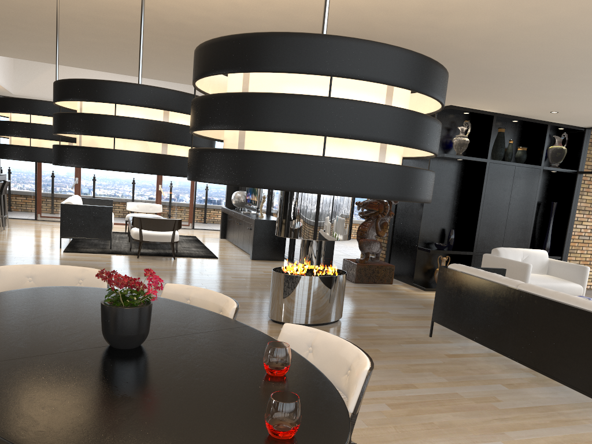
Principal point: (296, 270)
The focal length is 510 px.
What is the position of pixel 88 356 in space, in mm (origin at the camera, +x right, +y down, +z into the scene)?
(-728, 299, 1786)

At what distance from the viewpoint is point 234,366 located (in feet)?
5.99

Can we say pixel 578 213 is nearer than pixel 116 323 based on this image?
No

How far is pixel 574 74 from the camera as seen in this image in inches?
197

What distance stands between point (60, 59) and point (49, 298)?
5431 mm

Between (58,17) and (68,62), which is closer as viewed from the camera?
(58,17)

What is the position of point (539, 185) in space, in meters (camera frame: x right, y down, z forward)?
(3.87, -1.35, 8.10)

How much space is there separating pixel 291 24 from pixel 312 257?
85.8 inches

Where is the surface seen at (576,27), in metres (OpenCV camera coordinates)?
(2.04, -1.78, 3.72)

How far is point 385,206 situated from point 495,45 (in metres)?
3.75

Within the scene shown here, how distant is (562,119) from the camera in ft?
25.2

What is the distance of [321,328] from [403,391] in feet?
5.16

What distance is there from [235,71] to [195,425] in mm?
913

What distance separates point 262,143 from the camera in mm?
964

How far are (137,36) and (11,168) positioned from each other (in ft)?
27.0

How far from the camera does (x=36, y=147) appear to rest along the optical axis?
2.18 metres

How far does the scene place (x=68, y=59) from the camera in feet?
21.8

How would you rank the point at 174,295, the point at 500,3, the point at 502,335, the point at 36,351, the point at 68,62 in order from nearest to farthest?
the point at 36,351 → the point at 174,295 → the point at 500,3 → the point at 502,335 → the point at 68,62

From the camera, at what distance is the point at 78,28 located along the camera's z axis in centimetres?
504

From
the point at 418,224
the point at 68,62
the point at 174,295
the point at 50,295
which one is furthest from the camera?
the point at 418,224

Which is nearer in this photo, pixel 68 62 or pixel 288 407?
pixel 288 407

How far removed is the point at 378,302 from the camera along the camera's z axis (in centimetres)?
670

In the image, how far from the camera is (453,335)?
17.8ft
